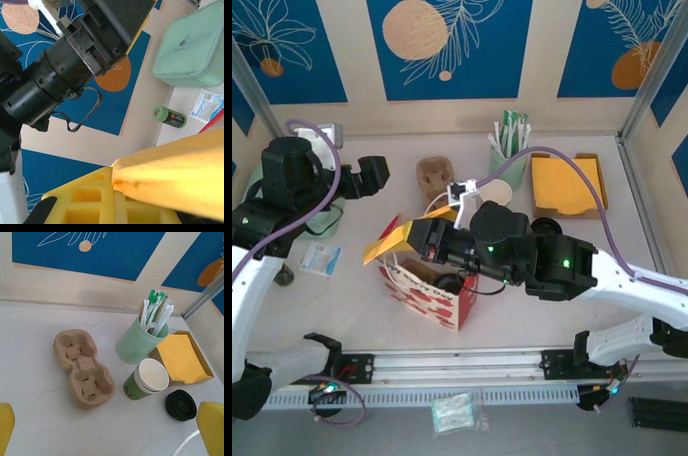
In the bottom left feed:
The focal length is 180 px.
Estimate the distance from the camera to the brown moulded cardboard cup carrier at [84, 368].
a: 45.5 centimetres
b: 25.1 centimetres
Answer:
a: 45.5 centimetres
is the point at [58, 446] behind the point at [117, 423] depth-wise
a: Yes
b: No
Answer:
b: No
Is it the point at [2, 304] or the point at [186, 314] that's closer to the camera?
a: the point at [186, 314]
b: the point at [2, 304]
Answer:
b: the point at [2, 304]
